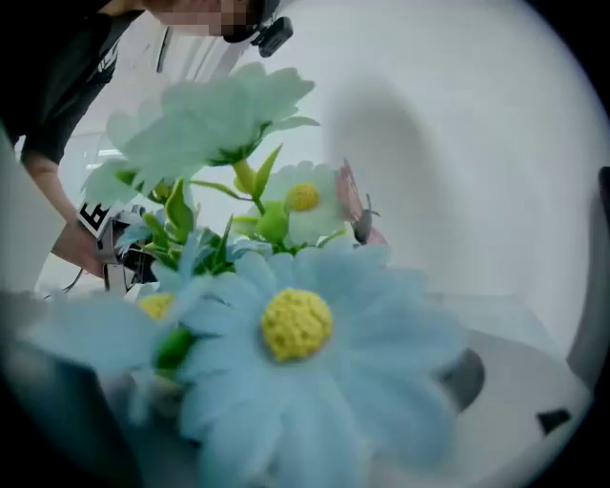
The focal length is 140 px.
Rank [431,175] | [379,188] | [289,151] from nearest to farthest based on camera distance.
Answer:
[431,175] < [379,188] < [289,151]

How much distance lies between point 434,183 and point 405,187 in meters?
0.049

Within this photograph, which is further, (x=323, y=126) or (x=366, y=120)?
(x=323, y=126)

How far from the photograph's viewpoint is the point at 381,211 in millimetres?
250

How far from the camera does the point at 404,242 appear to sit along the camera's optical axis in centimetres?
22.8

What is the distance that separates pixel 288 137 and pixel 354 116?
0.221 meters

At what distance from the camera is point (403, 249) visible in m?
0.230

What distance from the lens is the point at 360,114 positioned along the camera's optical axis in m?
0.237

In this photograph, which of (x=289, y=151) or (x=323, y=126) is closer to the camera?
(x=323, y=126)

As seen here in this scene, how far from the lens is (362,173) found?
26.4 cm

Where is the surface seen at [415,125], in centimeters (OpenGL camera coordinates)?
(19.5, 20.8, -17.5)

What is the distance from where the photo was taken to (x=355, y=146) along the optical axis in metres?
0.263

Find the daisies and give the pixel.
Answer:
(286, 323)

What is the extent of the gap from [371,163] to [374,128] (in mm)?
77

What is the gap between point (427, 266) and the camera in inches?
7.97

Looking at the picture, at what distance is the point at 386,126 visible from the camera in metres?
0.210

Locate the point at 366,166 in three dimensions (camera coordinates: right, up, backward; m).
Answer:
(0.121, 0.152, -0.255)
